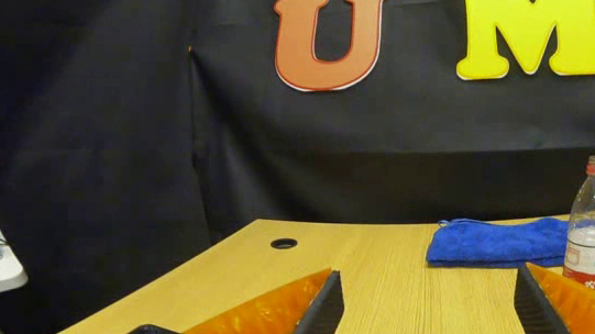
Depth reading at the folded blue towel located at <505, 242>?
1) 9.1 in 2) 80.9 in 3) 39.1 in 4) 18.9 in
4)
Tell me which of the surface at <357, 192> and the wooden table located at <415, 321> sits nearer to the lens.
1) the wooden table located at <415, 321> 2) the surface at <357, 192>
1)
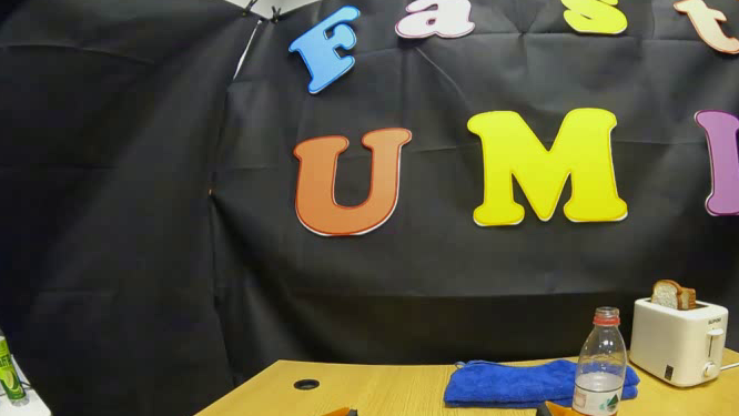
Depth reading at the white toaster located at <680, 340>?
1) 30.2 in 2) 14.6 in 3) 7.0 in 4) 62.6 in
2)
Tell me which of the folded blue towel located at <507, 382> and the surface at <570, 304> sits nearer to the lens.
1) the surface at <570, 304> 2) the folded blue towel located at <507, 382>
2)
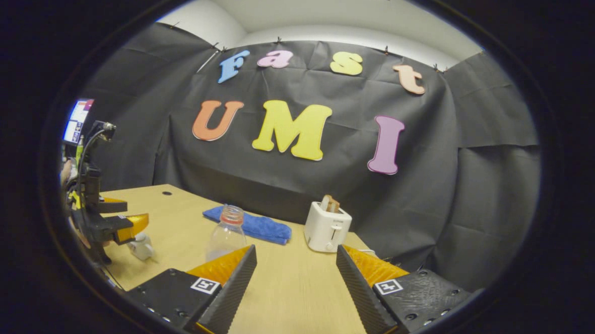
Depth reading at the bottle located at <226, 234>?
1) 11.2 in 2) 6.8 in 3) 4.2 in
2)
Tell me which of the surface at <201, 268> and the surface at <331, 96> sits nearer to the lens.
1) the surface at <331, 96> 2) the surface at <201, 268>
2)
